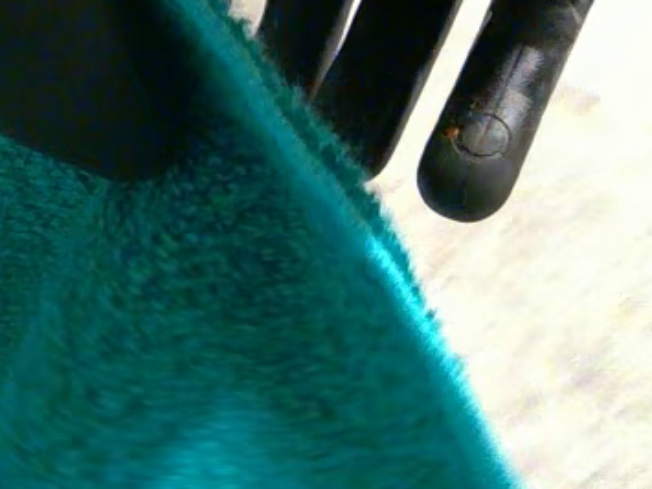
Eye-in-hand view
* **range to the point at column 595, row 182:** 25 inches.
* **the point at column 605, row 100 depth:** 25 inches.
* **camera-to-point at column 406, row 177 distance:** 25 inches.
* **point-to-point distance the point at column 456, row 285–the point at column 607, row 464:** 8 inches.
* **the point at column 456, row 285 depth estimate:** 25 inches.
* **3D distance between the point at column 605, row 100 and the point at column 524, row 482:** 13 inches.
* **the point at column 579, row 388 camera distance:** 25 inches.
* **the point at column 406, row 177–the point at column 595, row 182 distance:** 6 inches.
